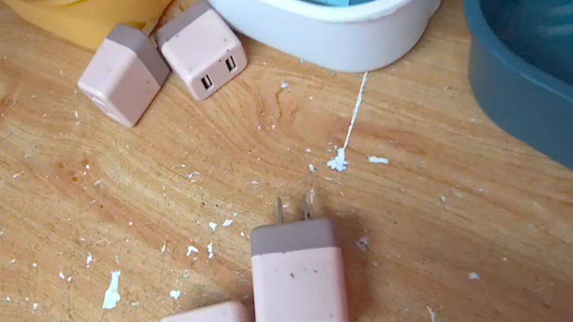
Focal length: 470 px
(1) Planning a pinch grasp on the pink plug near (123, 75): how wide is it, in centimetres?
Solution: The real-world width of the pink plug near (123, 75) is close to 4.3 centimetres.
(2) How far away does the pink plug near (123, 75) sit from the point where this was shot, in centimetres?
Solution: The distance between the lens and the pink plug near (123, 75) is 27.6 centimetres.
